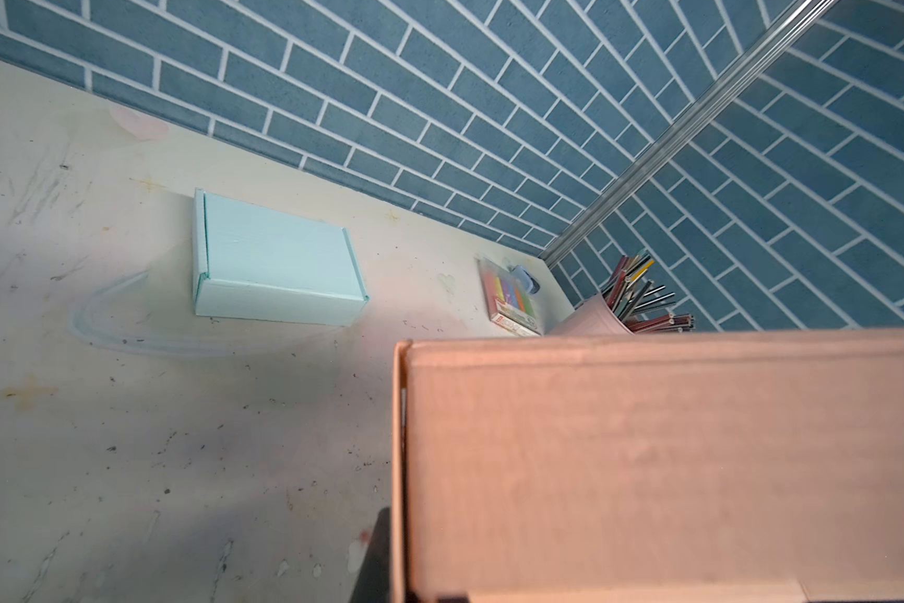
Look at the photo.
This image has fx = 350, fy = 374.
**A vertical line starts at the photo's centre and slides sideways. To cross the paper box at (276, 266) before reaching a side edge, which way should it slide, left or right?**
left

**After spinning the image a full circle, would the paper box at (276, 266) lie left or right of centre?**
left

